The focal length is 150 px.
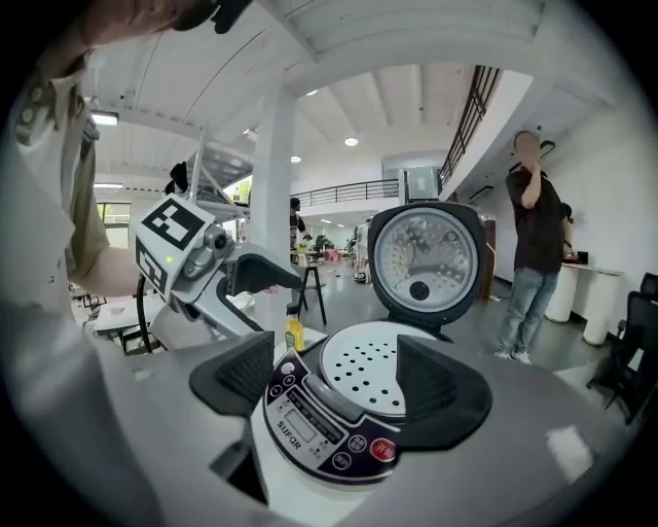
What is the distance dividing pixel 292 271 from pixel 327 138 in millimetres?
7055

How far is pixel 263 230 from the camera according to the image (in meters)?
1.060

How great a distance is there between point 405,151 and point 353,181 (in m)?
2.397

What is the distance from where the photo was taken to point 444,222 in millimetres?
261

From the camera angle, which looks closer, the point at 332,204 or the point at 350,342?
the point at 350,342

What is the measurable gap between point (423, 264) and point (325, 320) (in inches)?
58.49

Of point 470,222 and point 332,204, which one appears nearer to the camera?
point 470,222

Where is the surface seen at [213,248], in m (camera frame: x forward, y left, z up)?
(0.147, 0.135, 0.012)

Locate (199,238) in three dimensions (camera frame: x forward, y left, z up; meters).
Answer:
(0.133, 0.142, 0.023)

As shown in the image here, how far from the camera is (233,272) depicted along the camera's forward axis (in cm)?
18.8

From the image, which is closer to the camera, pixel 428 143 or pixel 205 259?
pixel 205 259

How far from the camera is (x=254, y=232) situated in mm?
1104

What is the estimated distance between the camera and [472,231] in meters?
0.222

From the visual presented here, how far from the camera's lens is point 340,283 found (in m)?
3.383

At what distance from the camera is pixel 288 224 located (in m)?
1.239

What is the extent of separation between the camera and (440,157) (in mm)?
4299

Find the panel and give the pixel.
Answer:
(329, 423)

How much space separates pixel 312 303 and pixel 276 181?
171.9 cm
